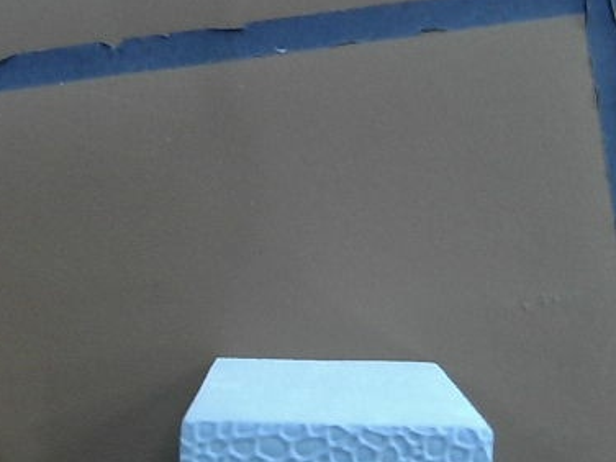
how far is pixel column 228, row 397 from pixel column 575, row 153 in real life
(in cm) about 11.9 cm
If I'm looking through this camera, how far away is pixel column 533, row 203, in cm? about 21.4 cm
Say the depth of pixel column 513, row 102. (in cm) about 21.4 cm
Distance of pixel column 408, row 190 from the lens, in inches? about 8.4 in
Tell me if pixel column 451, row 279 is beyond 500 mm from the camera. no
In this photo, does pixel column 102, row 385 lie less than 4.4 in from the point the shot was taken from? no
